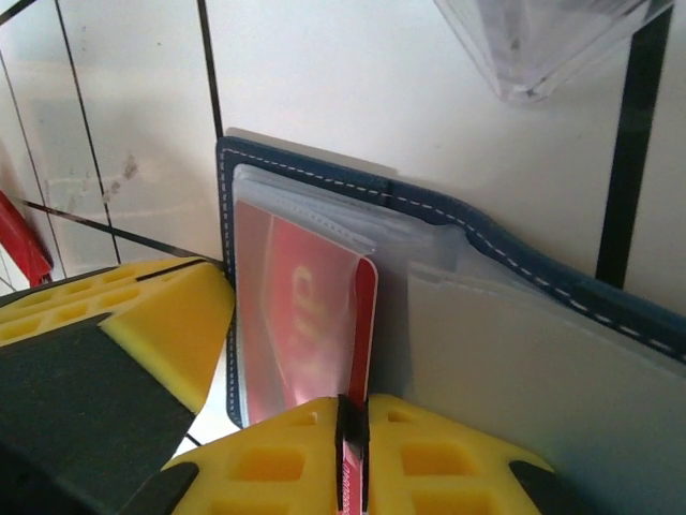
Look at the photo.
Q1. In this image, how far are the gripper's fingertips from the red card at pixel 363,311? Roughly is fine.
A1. Around 1 inch, I'd say.

